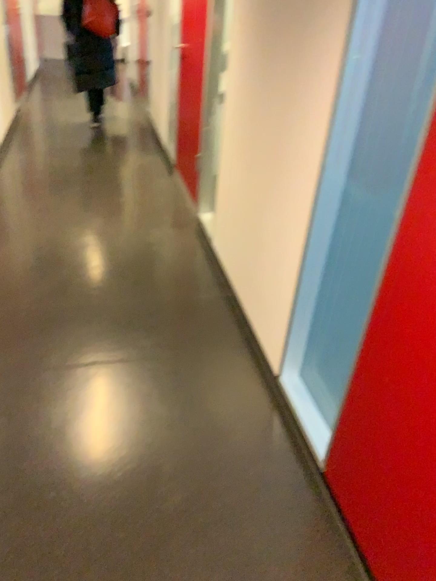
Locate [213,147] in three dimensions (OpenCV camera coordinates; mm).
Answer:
(-22, -819, 2916)

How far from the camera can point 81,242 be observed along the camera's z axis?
3.16 m

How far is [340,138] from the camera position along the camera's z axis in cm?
152

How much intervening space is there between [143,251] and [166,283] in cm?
41

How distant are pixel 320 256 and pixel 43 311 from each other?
148 centimetres

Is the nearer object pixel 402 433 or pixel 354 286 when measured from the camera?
pixel 402 433

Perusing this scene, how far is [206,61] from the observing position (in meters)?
3.06

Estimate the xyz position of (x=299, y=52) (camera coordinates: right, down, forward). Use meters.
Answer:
(0.28, -0.80, 1.67)

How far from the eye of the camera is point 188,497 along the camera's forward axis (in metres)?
1.65

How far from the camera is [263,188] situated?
82.2 inches

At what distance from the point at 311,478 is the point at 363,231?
0.90 meters

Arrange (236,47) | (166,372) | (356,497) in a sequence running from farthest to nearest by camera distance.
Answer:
1. (236,47)
2. (166,372)
3. (356,497)

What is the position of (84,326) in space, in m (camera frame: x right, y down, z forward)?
(-0.66, 0.21, 2.40)

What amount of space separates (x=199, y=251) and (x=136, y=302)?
0.72m

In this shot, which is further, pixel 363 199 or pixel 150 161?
pixel 150 161

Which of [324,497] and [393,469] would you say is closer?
[393,469]

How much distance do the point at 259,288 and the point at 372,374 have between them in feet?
3.06

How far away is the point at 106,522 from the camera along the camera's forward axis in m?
1.54

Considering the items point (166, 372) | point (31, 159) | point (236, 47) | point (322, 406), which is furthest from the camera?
point (31, 159)

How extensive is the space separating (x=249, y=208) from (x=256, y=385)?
0.81m

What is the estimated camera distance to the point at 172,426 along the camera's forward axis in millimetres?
1904

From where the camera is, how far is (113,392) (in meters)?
2.03

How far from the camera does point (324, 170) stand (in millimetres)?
1582
